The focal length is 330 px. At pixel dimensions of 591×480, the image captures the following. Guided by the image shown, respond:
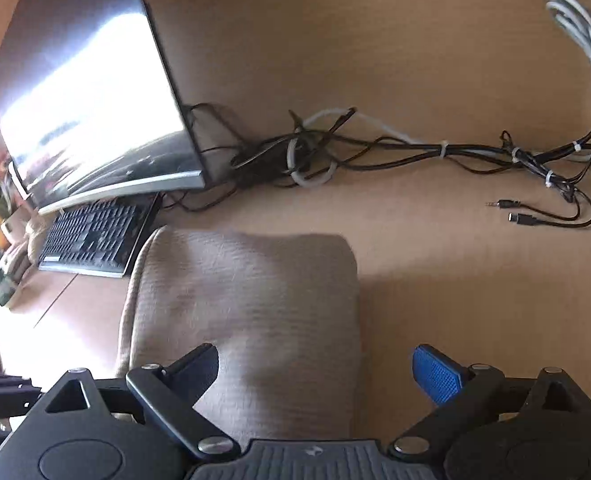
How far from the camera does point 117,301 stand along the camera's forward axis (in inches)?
14.07

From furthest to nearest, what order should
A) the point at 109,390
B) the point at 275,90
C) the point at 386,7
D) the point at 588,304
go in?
the point at 275,90, the point at 386,7, the point at 588,304, the point at 109,390

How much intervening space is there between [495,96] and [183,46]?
16.55 inches

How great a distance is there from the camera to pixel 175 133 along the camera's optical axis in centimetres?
26.7

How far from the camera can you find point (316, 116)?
35.7 centimetres

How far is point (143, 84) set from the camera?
0.25 metres

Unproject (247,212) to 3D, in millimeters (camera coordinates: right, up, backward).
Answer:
(-57, 34, -399)

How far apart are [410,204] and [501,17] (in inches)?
8.66

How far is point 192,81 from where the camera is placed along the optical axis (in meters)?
0.47

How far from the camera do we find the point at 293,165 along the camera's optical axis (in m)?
0.36

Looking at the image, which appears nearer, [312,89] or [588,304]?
[588,304]

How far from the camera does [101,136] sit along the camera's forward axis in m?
0.32

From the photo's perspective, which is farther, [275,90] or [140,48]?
[275,90]

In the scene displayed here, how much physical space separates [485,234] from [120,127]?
0.36m

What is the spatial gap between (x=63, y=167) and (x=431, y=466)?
0.56m

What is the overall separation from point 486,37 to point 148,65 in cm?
30.8

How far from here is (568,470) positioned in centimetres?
3.2

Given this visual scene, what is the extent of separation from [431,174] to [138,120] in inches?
11.74

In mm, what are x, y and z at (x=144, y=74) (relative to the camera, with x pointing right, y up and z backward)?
(-129, 143, -238)

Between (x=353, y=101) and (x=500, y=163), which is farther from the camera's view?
(x=353, y=101)

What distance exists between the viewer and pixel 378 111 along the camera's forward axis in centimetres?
35.6

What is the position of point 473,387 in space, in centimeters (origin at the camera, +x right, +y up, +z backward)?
(4.7, -3.8, -7.2)

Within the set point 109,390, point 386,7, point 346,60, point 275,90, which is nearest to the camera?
point 109,390
